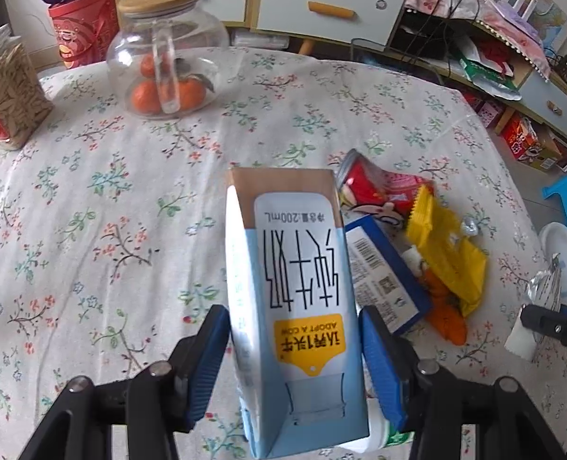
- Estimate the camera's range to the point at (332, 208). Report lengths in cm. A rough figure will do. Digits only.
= 12
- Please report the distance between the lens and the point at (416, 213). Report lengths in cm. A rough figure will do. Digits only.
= 18
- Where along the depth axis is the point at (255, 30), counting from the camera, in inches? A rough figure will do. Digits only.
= 26
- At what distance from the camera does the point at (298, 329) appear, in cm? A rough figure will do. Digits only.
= 10
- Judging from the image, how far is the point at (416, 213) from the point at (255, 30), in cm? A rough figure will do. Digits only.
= 73
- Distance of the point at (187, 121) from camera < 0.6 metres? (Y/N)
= Y
